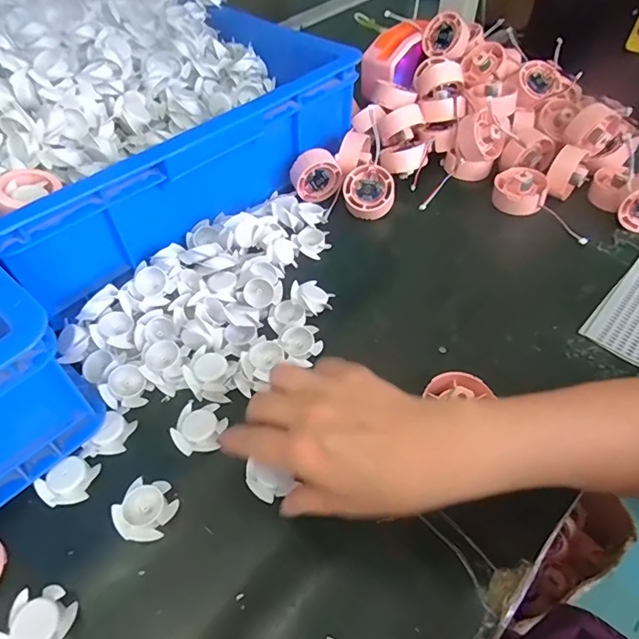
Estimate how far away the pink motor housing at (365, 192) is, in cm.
52.1
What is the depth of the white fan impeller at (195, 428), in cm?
35.9
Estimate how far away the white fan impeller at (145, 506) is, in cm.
32.1
